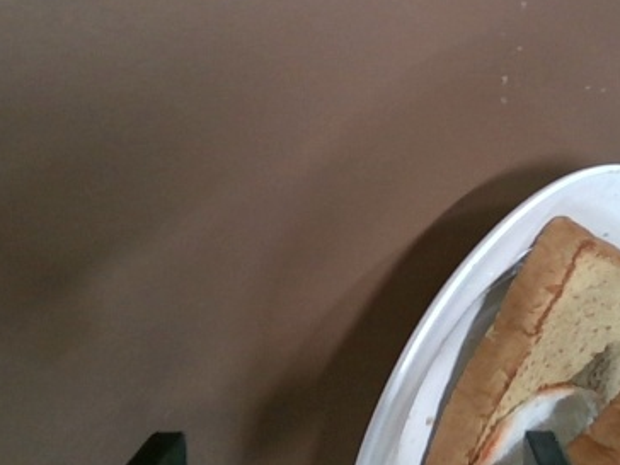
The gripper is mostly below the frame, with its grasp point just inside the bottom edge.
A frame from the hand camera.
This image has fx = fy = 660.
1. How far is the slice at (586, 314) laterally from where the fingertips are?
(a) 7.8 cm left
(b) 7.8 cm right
(b) 7.8 cm right
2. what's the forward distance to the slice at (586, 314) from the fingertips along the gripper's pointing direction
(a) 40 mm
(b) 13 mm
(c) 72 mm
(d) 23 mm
(c) 72 mm
